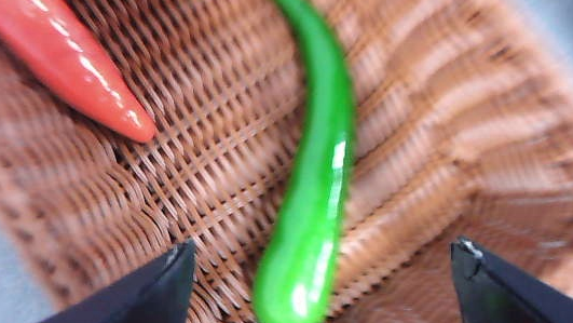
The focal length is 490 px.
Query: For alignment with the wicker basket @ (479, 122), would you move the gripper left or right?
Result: The wicker basket @ (479, 122)? right.
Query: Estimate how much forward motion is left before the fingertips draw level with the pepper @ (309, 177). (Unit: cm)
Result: Close to 7.1 cm.
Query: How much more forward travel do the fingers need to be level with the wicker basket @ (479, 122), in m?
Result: Approximately 0.095 m.
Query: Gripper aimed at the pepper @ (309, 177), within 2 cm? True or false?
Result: True.
